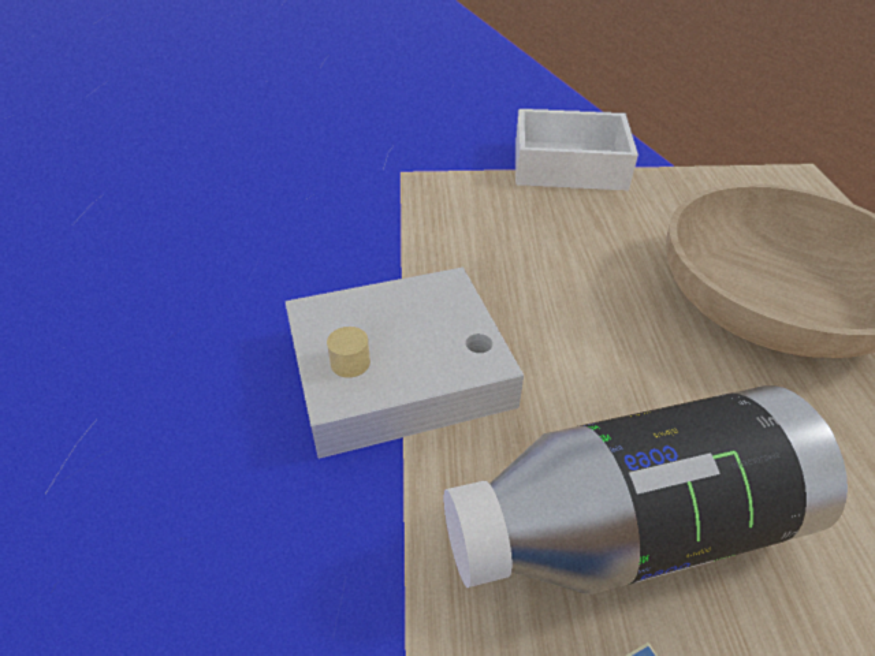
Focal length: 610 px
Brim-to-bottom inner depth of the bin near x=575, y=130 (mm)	22
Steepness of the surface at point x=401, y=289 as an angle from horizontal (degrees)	0
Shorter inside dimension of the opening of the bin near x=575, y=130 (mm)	53
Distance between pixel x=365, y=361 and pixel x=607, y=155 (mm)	224
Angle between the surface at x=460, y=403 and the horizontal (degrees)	90
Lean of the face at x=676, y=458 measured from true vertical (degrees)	79
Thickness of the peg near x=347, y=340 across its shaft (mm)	16
